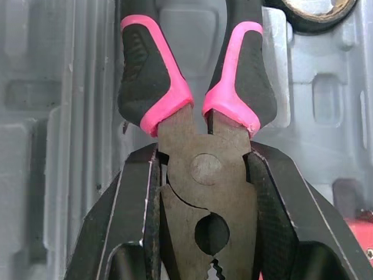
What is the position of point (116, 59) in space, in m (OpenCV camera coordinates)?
(-0.028, -0.032, 0.119)

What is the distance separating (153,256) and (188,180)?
2.2cm

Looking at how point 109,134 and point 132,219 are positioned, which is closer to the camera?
point 132,219

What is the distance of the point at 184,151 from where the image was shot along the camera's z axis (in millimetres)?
82

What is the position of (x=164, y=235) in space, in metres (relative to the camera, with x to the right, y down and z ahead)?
(-0.005, 0.023, 0.073)

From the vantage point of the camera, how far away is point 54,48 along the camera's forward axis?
0.12 meters

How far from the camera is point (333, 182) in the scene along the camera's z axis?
0.14 meters

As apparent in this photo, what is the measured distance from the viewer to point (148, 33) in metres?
0.09

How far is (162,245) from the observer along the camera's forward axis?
0.07 m

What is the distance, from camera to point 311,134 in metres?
0.14

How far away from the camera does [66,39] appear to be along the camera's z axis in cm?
11.7

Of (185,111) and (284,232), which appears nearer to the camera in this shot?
(284,232)

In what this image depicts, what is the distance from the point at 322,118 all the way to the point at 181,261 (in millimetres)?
99

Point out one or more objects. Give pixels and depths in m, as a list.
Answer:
- pliers (236,65): 0.092 m

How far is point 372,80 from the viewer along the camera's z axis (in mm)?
140

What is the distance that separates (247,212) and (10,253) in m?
0.09

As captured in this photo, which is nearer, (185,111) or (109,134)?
(185,111)
